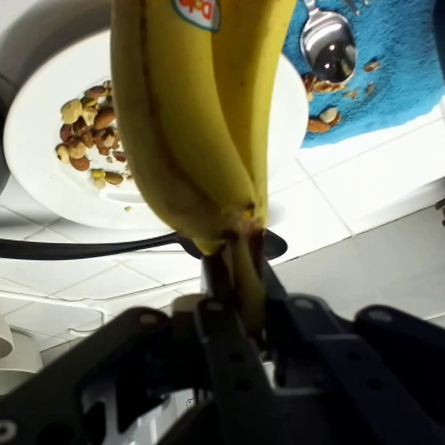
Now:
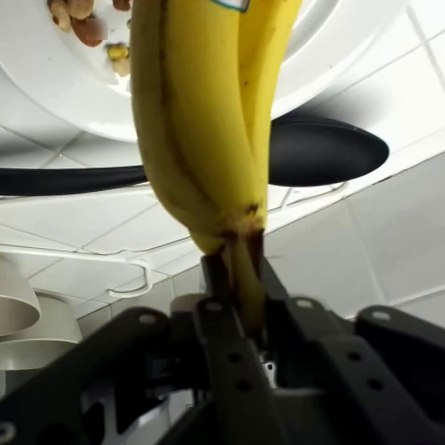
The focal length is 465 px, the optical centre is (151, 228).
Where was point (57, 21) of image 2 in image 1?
[60, 157]
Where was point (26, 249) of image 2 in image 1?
[6, 293]
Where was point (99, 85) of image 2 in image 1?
[83, 193]
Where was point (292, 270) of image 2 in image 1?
hidden
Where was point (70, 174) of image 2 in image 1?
[54, 246]
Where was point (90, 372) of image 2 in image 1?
on the gripper
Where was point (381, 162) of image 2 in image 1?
[283, 252]
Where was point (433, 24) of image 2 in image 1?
[314, 167]
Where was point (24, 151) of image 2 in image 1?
[19, 224]
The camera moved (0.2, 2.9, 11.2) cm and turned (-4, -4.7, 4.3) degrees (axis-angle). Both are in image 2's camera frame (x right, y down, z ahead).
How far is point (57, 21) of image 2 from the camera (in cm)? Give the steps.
In image 1: (60, 157)
Lens distortion: small
Corrected for the turn = (60, 157) rotated by (4, 4.7, -4.3) degrees = (92, 130)
Shift in y = 130 - 21 = 109 px
Pixels from centre = 130 - 228 = -98 px
Depth = (focal length * move down - pixels from centre * move ahead) / shift = (465 * 2.9 - (-98) * 11.2) / 109 = (1348.5 - (-1097.6)) / 109 = 2446.1 / 109 = 22.4 cm
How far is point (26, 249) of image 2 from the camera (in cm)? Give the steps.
In image 1: (6, 293)
Lens distortion: small
Corrected for the turn = (6, 293) rotated by (4, 4.7, -4.3) degrees = (52, 268)
Shift in x = 52 - 26 = 26 px
Pixels from centre = 52 - 151 = -99 px
Depth = (focal length * move right - pixels from centre * move ahead) / shift = (465 * 0.2 - (-99) * 11.2) / 26 = (93 - (-1108.8)) / 26 = 1201.8 / 26 = 46.2 cm
